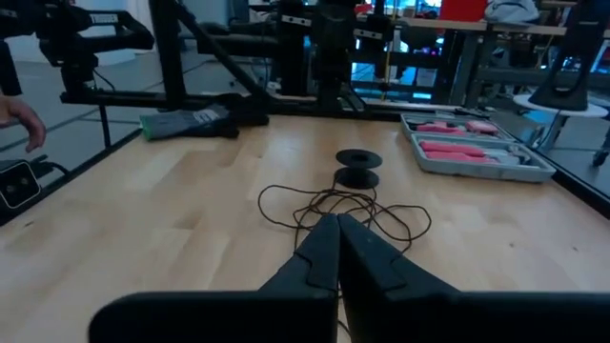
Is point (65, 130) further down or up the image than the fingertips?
up

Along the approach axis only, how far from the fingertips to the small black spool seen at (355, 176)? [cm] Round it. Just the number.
34

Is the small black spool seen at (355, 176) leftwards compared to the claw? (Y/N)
N

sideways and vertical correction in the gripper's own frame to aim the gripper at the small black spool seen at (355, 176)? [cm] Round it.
6 to the right, then 11 down

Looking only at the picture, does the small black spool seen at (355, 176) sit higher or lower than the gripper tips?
higher

